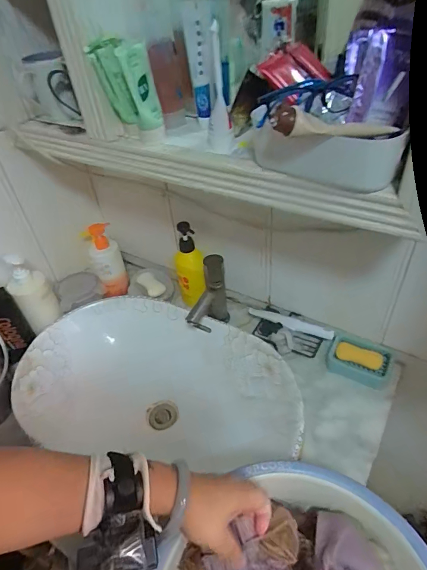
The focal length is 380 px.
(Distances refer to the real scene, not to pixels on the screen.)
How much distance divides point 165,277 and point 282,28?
1.893ft

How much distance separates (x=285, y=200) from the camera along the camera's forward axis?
0.514 m

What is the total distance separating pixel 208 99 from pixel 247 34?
884 mm

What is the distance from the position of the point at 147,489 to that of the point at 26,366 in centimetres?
52.8

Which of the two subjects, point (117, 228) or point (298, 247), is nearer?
point (298, 247)

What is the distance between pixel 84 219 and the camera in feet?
2.631

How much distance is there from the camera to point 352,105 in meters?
0.462

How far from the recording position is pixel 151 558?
0.351 m

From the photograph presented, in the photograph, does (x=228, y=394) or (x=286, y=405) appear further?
(x=228, y=394)

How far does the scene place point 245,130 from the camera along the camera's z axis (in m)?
0.587

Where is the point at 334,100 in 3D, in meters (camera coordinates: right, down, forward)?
(0.149, -0.226, 0.470)

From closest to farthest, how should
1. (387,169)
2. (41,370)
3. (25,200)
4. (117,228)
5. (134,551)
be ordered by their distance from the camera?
(134,551), (387,169), (25,200), (41,370), (117,228)

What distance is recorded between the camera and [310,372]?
79.6cm

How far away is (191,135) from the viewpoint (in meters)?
0.613

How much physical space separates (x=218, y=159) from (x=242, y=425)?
522 millimetres

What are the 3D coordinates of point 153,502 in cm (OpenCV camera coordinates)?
(-5.9, 21.3, 37.5)

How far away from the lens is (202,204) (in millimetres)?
816

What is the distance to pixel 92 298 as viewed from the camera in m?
0.959

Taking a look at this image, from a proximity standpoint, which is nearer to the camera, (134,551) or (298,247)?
(134,551)

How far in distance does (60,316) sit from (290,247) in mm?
541

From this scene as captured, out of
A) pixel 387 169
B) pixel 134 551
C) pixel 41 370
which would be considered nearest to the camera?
pixel 134 551

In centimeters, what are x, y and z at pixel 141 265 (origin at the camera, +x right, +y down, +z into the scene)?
(-19.0, -5.1, 100.7)

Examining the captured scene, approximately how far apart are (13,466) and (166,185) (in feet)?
2.011
